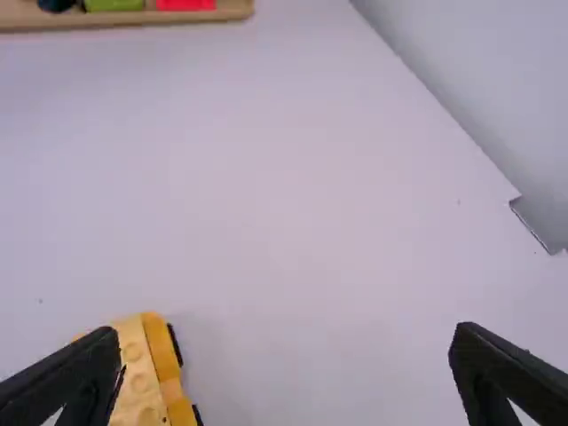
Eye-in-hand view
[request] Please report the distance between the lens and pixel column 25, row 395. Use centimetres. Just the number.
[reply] 6.2
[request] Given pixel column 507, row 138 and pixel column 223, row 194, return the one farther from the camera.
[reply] pixel column 507, row 138
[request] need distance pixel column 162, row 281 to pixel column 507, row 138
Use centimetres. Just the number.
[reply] 39.6
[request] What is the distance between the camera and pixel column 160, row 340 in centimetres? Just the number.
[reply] 18.9
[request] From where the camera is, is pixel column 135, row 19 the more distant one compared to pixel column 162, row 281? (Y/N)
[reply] Y
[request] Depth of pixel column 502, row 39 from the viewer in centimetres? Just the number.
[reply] 37.0
